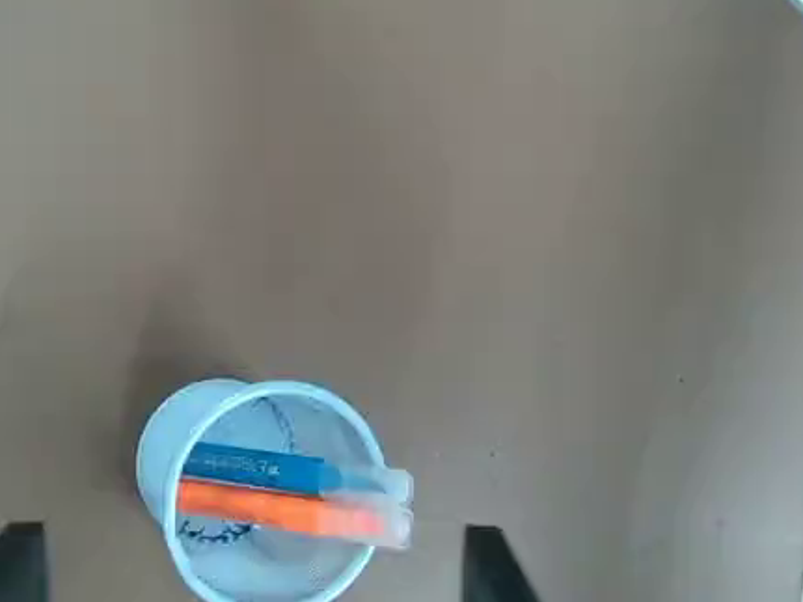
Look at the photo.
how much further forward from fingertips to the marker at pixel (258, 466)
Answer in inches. 5.2 inches forward.
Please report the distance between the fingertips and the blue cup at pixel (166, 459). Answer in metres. 0.128 metres from the fingertips.
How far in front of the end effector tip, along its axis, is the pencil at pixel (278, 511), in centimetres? 11.3 centimetres or so.
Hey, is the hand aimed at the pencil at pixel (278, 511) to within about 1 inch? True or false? false
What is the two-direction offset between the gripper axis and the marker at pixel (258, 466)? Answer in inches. You'd move 0.4 inches left and 1.3 inches down.
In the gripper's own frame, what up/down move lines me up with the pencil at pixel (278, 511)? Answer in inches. Shift 1.7 inches down.
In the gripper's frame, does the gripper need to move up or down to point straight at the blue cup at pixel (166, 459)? It's down in the gripper's frame.
